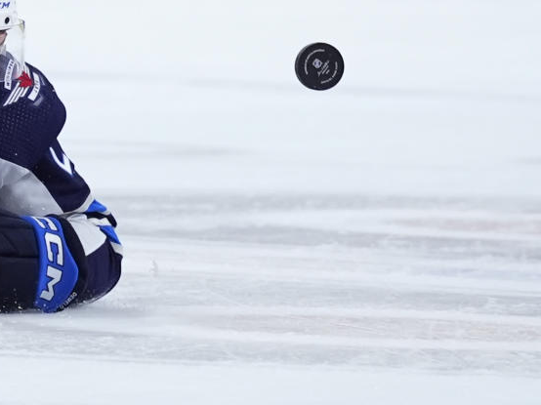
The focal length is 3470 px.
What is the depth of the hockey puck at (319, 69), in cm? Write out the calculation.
Edge pixels: (294, 66), (344, 66)
Actual size: about 8.8 cm
Size in pixels = 344 - 294 = 50 px
Distance from the camera = focal length * actual size / size in pixels = 3470 * 8.8 / 50 = 610.7 cm
